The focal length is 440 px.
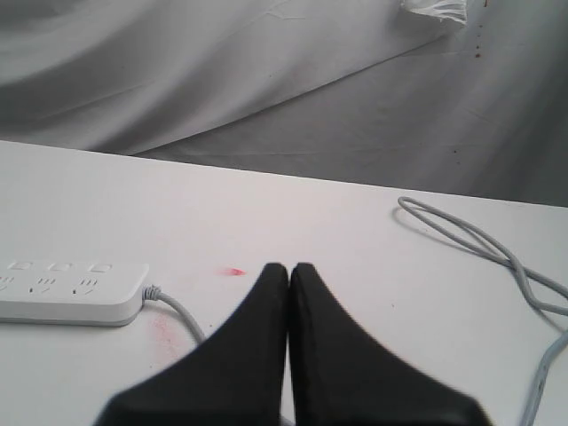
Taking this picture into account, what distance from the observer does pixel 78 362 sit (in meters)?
0.376

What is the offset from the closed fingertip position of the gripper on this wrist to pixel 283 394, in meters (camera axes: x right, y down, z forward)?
(-0.001, 0.125, 0.230)

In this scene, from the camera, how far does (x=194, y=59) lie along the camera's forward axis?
1235 mm

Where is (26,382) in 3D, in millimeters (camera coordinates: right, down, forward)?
(-208, 151, 357)

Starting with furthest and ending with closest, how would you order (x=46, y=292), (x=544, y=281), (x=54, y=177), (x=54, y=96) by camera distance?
(x=54, y=96) > (x=54, y=177) > (x=544, y=281) > (x=46, y=292)

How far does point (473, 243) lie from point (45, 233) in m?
0.546

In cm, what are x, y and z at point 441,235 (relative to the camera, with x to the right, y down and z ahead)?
(20.7, 5.3, 57.5)

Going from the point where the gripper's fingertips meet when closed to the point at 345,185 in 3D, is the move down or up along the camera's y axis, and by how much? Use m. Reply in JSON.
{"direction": "up", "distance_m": 0.049}

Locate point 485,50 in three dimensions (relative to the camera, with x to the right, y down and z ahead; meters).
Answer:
(0.508, -0.364, 1.108)

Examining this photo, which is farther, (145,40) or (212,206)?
(145,40)

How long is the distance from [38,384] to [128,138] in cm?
110.9

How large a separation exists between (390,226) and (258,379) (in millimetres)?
552

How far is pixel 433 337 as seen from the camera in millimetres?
409

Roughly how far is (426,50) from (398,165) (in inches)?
12.46

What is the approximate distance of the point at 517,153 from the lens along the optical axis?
1177 millimetres

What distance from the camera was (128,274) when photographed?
0.439m

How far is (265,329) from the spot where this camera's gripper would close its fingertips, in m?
0.041

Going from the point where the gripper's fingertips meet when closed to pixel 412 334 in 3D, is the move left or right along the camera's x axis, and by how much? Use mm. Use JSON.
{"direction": "right", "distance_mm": 119}

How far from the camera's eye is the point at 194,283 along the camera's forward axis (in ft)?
1.558

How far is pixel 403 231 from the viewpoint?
584 mm

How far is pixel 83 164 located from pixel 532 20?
1054 millimetres

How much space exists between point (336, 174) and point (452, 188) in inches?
12.92

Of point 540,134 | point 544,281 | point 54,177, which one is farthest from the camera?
point 540,134

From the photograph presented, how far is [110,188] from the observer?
69.3 centimetres

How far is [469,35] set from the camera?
1104 millimetres

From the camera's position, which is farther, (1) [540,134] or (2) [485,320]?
(1) [540,134]
